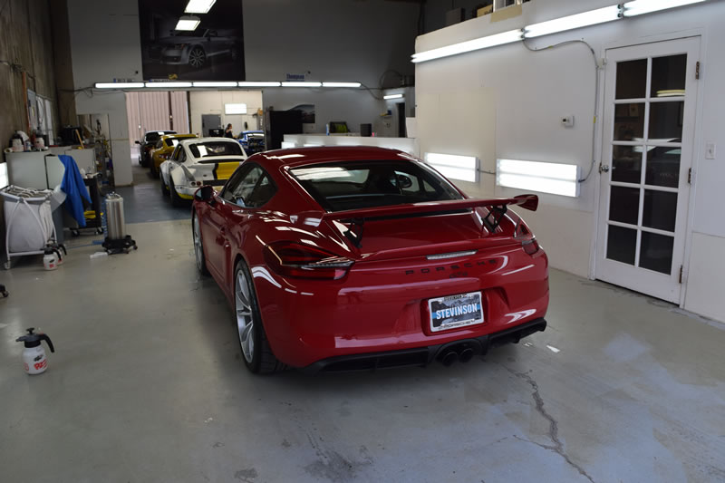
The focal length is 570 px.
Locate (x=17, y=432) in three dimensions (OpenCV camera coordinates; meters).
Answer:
(-1.73, 0.96, 2.86)

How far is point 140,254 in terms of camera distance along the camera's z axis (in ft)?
22.9

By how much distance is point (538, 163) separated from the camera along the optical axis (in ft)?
19.8

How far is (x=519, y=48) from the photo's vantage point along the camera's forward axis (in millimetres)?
6191

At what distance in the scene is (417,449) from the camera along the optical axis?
264 centimetres

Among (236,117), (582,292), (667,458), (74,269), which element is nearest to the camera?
(667,458)

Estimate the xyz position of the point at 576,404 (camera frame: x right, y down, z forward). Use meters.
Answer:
(1.15, 0.87, 3.04)

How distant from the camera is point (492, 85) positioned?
6.68 meters

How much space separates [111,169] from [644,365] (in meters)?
16.0

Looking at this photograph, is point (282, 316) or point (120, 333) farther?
point (120, 333)

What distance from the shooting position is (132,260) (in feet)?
21.9

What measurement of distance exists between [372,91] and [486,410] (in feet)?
60.5

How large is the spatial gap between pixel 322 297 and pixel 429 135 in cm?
582

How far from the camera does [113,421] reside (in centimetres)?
295

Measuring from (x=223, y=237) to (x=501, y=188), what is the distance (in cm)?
374

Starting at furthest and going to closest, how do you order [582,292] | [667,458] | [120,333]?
[582,292] > [120,333] > [667,458]

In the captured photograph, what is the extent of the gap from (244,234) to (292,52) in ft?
54.5

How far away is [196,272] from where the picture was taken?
596 cm

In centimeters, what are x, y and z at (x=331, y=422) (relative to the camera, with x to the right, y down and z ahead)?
(-16, 93, 290)

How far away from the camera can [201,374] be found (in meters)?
3.50

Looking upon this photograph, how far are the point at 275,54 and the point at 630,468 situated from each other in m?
18.1

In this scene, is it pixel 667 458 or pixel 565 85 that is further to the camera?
pixel 565 85

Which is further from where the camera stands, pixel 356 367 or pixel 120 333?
pixel 120 333
